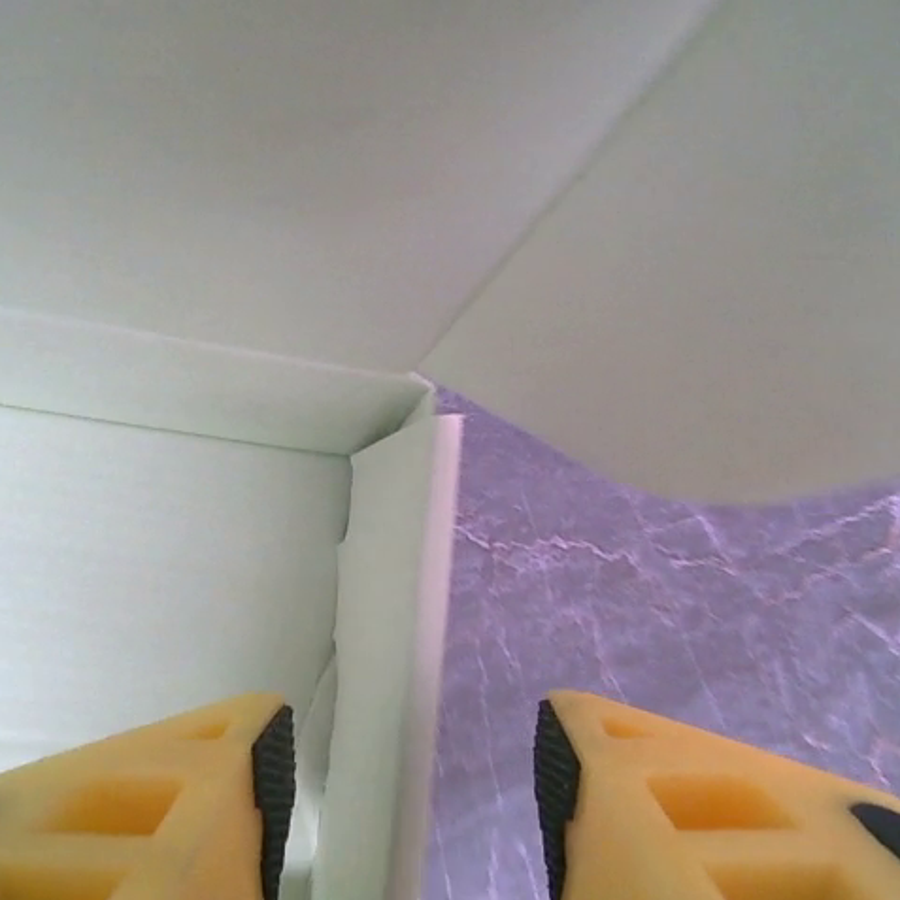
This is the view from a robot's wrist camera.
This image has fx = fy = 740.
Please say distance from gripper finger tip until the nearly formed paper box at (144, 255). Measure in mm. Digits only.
65
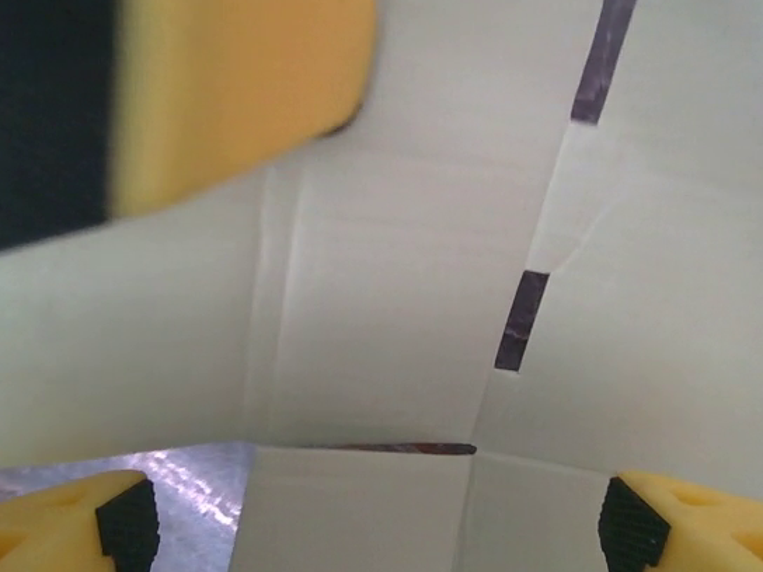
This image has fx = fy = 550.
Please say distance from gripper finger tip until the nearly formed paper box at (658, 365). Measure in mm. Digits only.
65
